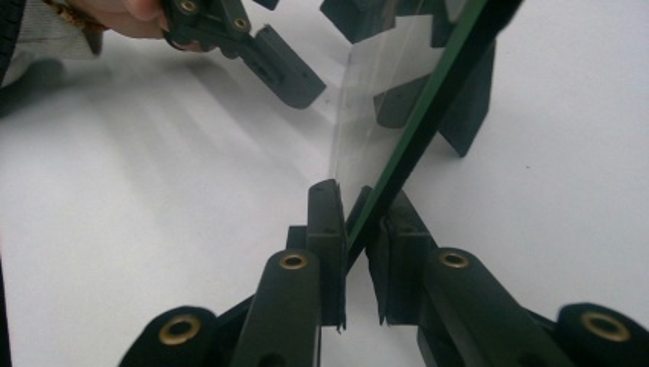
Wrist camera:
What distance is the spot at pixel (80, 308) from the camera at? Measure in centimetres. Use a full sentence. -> The camera is separated from the spot at pixel (80, 308) by 15 cm.
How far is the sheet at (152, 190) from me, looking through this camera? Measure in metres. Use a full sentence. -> From the viewpoint of this photo, the sheet at (152, 190) is 0.19 m away.
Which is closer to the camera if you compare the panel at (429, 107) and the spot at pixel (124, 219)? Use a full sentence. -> From the camera's viewpoint, the closer of the panel at (429, 107) and the spot at pixel (124, 219) is the panel at (429, 107).
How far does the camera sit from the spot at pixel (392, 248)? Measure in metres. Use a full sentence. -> In camera coordinates, the spot at pixel (392, 248) has a depth of 0.07 m.
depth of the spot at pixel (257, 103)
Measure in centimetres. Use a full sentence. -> The z-distance from the camera to the spot at pixel (257, 103) is 23 cm.
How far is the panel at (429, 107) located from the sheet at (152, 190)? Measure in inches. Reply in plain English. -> Straight-line distance, the panel at (429, 107) to the sheet at (152, 190): 7 in.
